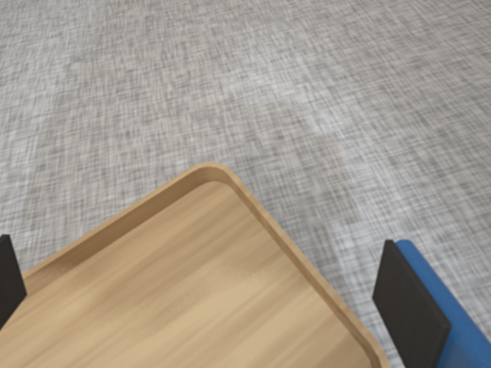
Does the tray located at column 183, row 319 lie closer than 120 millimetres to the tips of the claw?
Yes.

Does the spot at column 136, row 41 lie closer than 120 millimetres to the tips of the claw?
No.

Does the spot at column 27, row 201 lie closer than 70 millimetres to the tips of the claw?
No.

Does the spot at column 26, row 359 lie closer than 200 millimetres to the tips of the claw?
Yes.

